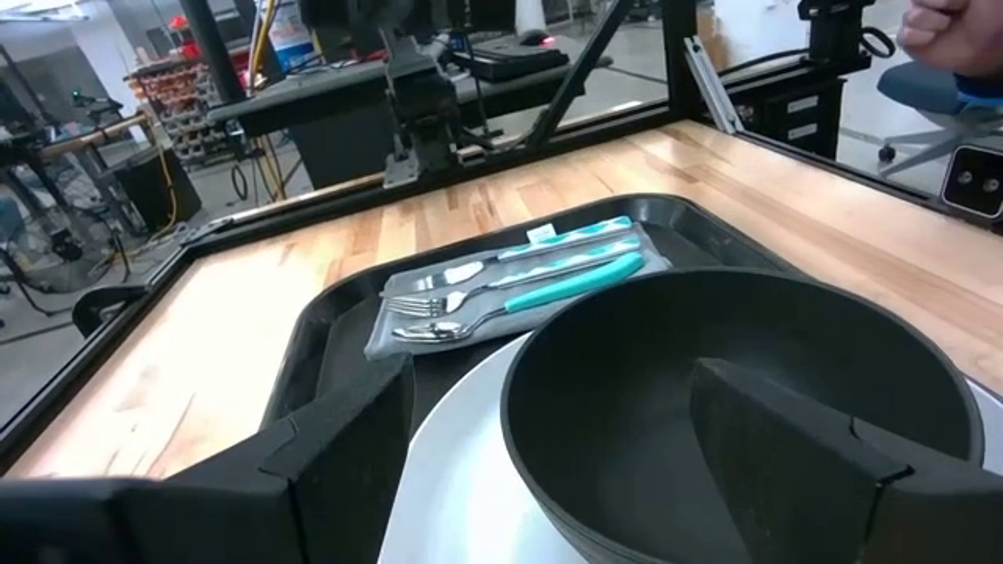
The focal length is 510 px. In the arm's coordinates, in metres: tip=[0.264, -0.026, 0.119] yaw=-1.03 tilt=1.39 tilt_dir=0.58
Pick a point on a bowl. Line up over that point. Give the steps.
Bowl: at (615, 409)
Where the gripper would land: (594, 546)
Gap right in the picture ≈ 0.018 m
Gap up in the picture ≈ 0.096 m
Picture right, in the arm's axes = (cos(yaw), sin(yaw)) = (cos(-1.03), sin(-1.03)) = (0.515, -0.857)
Picture up, in the arm's axes = (-sin(yaw), cos(yaw)) = (0.857, 0.515)
Move = gap right × picture right + gap up × picture up = 0.018 × (0.515, -0.857) + 0.096 × (0.857, 0.515) = (0.092, 0.034) m
Target = tip + move = (0.264, -0.026) + (0.092, 0.034) = (0.356, 0.008) m
Length of the move = √(0.092² + 0.034²) = 0.098 m
Already lined up (within 0.02 m)? 0.098 ≥ 0.02, so no
